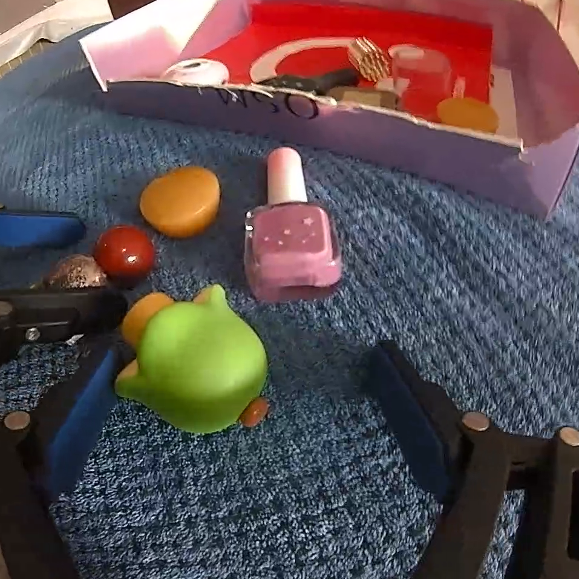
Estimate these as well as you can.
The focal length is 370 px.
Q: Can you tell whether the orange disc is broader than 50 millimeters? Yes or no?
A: no
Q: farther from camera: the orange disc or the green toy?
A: Farther: the orange disc
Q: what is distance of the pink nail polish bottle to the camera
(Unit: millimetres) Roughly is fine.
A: 134 millimeters or so.
